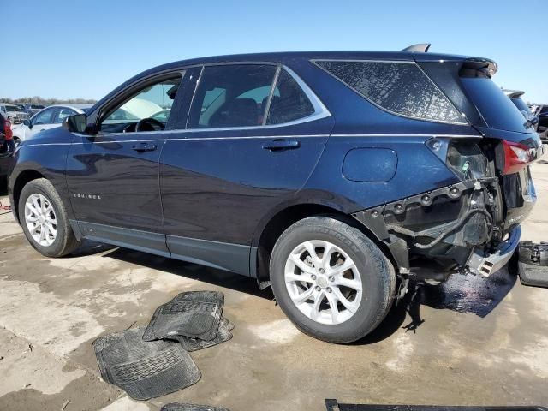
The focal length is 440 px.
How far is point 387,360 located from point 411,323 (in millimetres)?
603

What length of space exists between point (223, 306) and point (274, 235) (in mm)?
784

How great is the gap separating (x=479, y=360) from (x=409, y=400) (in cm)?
68

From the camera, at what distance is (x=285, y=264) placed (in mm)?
3016

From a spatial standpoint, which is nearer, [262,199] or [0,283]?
[262,199]

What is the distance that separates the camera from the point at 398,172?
256 centimetres

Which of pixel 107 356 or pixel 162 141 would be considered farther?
pixel 162 141

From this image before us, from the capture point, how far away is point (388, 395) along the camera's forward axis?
245 cm

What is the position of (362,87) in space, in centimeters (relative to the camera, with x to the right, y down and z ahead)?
(57, -75, 282)

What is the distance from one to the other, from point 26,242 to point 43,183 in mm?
1287

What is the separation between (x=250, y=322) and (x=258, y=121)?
1.48 m

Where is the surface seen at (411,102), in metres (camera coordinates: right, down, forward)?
(0.83, -0.63, 2.67)

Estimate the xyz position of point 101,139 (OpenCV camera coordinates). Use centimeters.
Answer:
(-154, -59, 394)

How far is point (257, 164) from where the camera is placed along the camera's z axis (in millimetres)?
3029

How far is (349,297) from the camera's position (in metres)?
2.98

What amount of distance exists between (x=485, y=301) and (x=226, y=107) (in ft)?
8.65

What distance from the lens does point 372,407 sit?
231 centimetres

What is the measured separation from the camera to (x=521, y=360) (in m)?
2.79

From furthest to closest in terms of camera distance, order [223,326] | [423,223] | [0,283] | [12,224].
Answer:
[12,224], [0,283], [223,326], [423,223]

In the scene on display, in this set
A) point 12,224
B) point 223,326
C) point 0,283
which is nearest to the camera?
point 223,326

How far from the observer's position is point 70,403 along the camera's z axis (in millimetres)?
2375

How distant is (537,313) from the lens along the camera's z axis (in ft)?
11.3

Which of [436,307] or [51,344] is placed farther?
[436,307]
